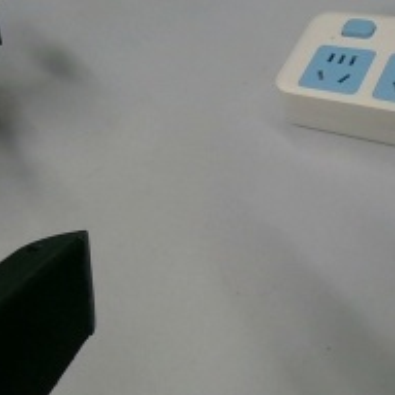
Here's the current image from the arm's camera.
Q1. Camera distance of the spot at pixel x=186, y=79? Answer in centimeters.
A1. It's about 32.6 cm away.

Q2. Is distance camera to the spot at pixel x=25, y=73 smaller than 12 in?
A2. No.

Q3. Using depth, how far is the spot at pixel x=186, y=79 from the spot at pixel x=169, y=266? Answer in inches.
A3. The distance is about 5.8 in.

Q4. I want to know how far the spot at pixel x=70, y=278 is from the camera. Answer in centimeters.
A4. 8.7 cm from the camera.

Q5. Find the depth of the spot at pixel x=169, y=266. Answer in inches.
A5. Its depth is about 9.6 in.

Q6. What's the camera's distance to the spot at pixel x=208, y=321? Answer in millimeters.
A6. It's roughly 217 mm from the lens.

